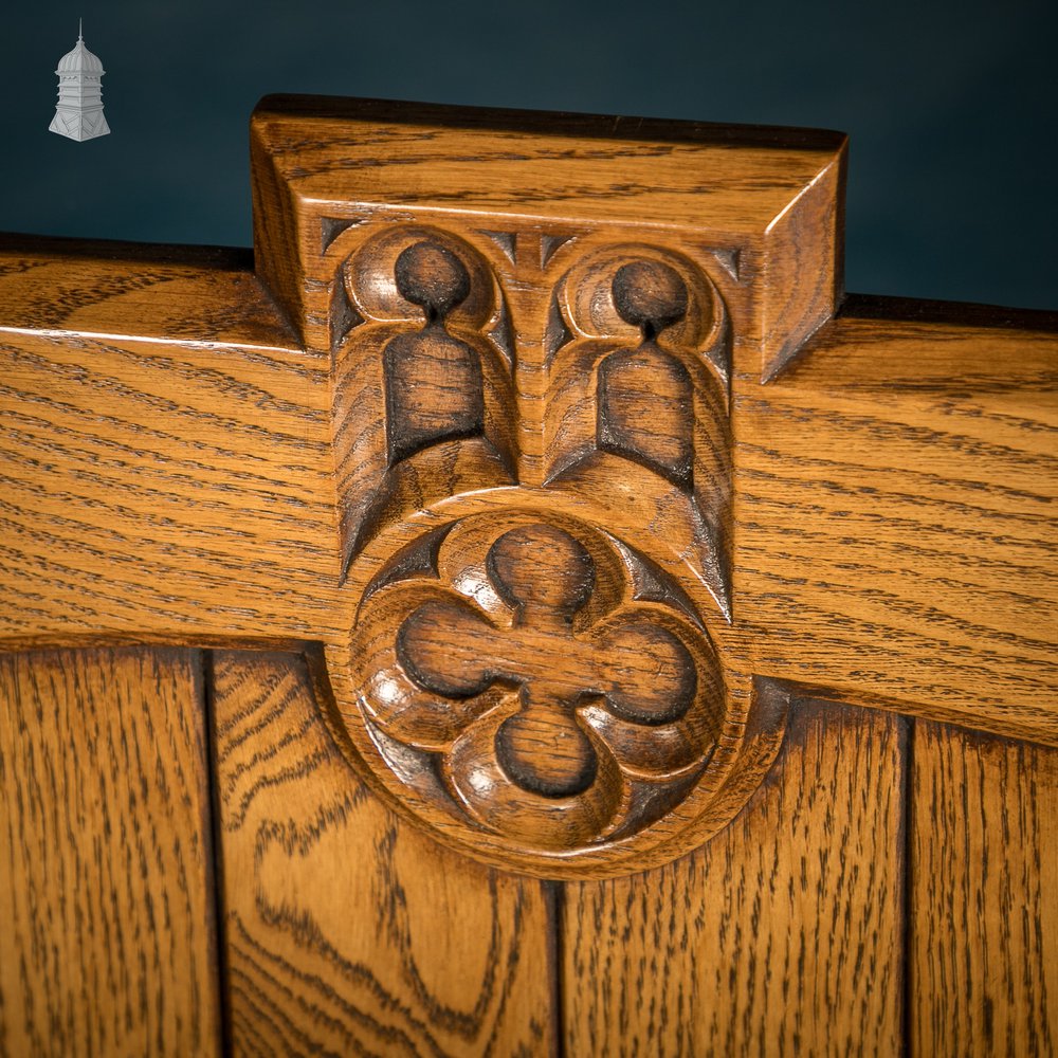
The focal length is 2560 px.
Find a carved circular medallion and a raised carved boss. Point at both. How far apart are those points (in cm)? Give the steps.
Carved circular medallion: pixel (534, 688), depth ≈ 61.8 cm
Raised carved boss: pixel (536, 534), depth ≈ 60.4 cm
Offset in the image plane ≈ 3.7 cm
Depth offset = 61.8 - 60.4 = 1.4 cm
Straight-line distance = √(offset in the image plane² + depth offset²) = √(3.7² + 1.4²) = 4.0 cm
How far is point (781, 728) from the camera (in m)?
0.599
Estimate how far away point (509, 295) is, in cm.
57.1
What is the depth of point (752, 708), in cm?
59.3
